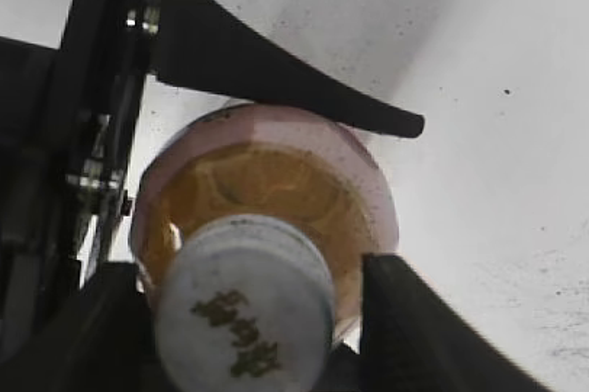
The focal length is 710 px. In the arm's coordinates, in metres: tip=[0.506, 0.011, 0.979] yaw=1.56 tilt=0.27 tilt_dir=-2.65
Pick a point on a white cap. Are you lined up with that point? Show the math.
White cap: at (245, 299)
Going straight down, the gripper lands at: (250, 314)
Offset right in the picture ≈ 0.001 m
Offset up in the picture ≈ 0.009 m
Picture right, in the arm's axes = (cos(yaw), sin(yaw)) = (cos(1.56), sin(1.56)) = (0.011, 1.000)
Picture up, in the arm's axes = (-sin(yaw), cos(yaw)) = (-1.000, 0.011)
Move = offset right × picture right + offset up × picture up = 0.001 × (0.011, 1.000) + 0.009 × (-1.000, 0.011) = (-0.009, 0.001) m
New position = tip + move = (0.506, 0.011) + (-0.009, 0.001) = (0.497, 0.012) m
Distance to move = √((-0.009)² + 0.001²) = 0.009 m
Lined up (within 0.02 m)? 0.009 < 0.02, so yes
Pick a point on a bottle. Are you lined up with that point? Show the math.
Bottle: at (213, 202)
Going straight down, the gripper lands at: (250, 314)
Offset right in the picture ≈ -0.010 m
Offset up in the picture ≈ 0.015 m
Picture right, in the arm's axes = (cos(yaw), sin(yaw)) = (cos(1.56), sin(1.56)) = (0.011, 1.000)
Picture up, in the arm's axes = (-sin(yaw), cos(yaw)) = (-1.000, 0.011)
Move = offset right × picture right + offset up × picture up = -0.010 × (0.011, 1.000) + 0.015 × (-1.000, 0.011) = (-0.015, -0.010) m
New position = tip + move = (0.506, 0.011) + (-0.015, -0.010) = (0.491, 0.001) m
Distance to move = √((-0.015)² + (-0.010)²) = 0.018 m
Lined up (within 0.02 m)? 0.018 < 0.02, so yes
